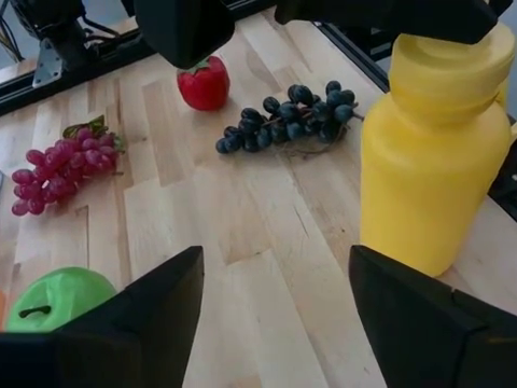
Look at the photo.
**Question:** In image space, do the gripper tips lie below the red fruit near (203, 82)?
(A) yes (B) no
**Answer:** (A)

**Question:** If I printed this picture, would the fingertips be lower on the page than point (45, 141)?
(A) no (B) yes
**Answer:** (B)

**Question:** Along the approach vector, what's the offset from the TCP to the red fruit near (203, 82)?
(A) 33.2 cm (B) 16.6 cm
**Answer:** (A)

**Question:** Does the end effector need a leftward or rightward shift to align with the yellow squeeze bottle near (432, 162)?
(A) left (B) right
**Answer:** (B)

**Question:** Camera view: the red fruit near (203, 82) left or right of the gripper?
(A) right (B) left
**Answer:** (B)

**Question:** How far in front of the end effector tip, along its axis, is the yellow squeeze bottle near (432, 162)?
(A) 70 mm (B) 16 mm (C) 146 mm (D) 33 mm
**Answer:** (A)

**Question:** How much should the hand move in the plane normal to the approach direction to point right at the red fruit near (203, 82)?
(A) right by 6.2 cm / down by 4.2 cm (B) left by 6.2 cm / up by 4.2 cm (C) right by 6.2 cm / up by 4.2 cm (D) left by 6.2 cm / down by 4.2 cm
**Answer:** (B)

